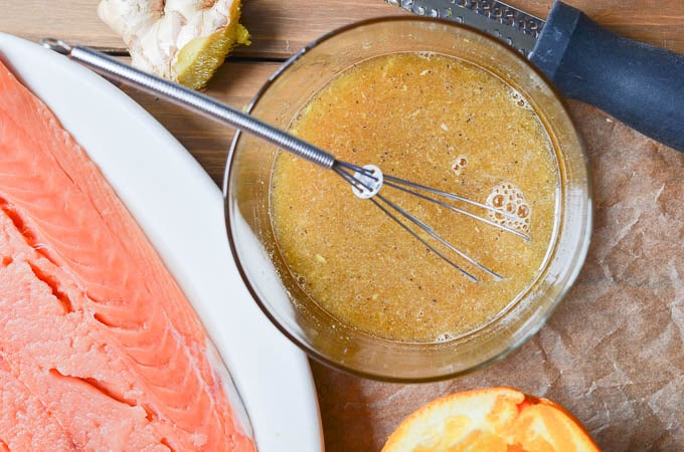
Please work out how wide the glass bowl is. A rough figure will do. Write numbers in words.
Five inches.

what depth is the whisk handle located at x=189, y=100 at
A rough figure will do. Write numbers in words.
Fourteen inches.

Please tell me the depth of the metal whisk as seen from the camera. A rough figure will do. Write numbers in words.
Fifteen inches.

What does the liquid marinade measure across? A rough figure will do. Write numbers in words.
Four inches.

